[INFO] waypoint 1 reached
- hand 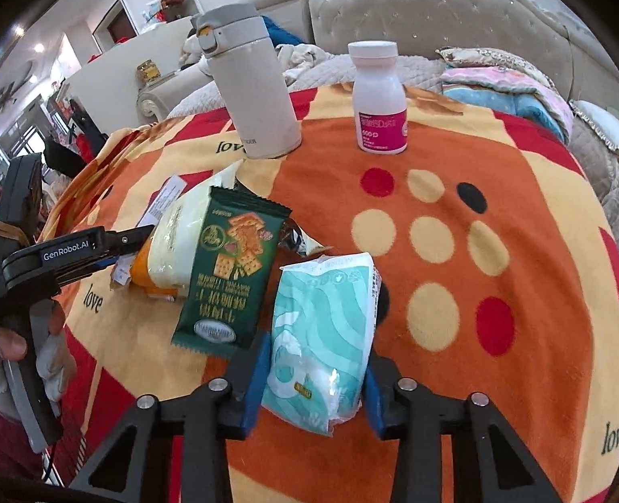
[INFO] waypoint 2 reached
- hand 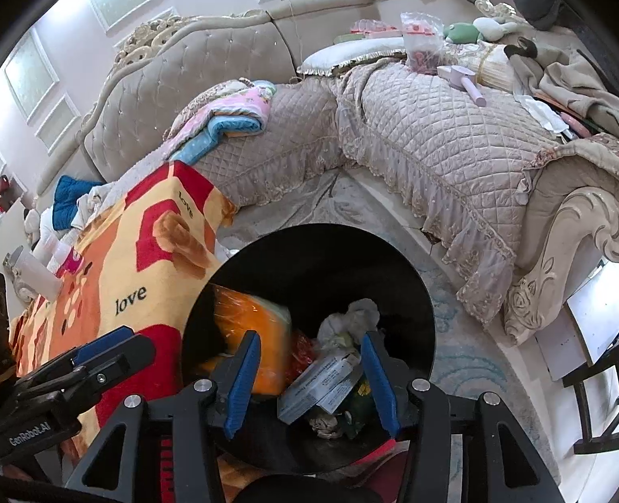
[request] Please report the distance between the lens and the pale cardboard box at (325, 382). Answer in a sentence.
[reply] It's 213 mm away.
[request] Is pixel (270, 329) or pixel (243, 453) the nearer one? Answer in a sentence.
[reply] Pixel (243, 453) is nearer.
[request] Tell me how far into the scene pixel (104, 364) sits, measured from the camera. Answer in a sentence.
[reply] The camera is 83 mm from pixel (104, 364).
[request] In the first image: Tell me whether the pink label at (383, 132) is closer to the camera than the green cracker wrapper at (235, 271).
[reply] No
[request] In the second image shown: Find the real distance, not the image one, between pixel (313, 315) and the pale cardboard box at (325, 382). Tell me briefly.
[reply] 89 mm
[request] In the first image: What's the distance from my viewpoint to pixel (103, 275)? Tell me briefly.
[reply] Maybe 217 mm.
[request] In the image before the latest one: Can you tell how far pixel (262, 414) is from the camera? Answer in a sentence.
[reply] It's 111 mm away.
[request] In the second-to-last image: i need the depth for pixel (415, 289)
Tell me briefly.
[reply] About 133 mm.
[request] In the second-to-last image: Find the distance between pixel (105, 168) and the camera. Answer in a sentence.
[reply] Its depth is about 398 mm.
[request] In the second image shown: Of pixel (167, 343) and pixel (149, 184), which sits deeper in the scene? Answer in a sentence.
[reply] The farther one is pixel (149, 184).
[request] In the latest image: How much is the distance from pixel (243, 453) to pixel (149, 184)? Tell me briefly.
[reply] approx 523 mm
